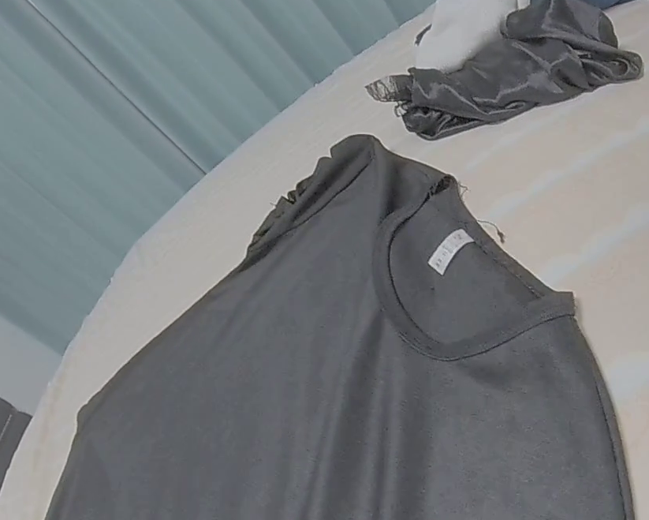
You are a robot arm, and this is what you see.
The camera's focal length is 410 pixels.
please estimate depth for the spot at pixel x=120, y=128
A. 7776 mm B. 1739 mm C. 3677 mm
B.
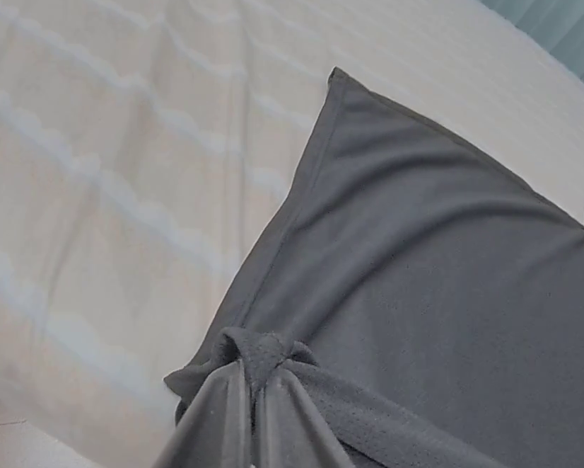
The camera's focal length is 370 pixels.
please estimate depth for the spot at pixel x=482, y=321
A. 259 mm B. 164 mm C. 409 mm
A.
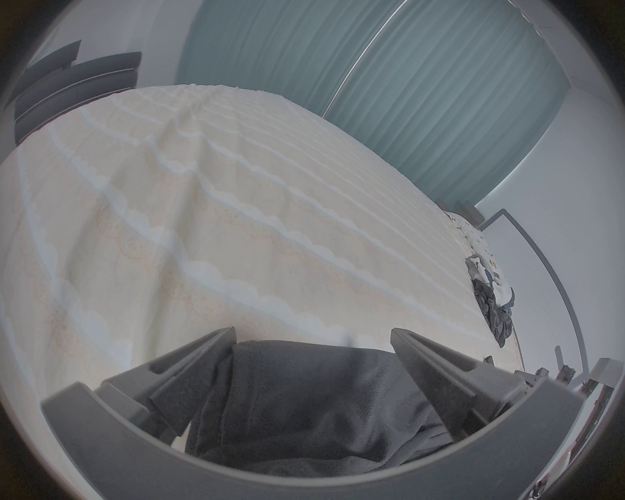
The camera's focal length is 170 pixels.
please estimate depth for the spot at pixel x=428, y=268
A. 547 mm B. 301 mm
B.
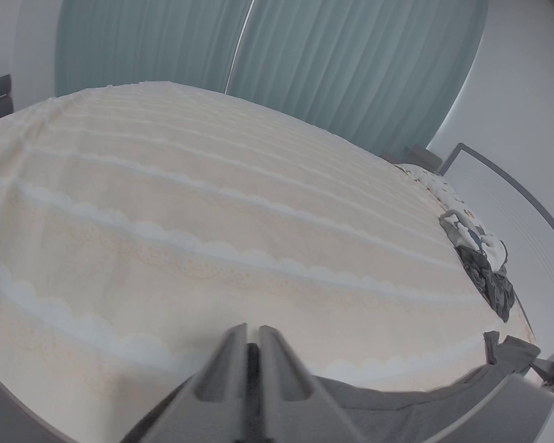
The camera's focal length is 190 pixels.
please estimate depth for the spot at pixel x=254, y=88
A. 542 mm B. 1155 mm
B.
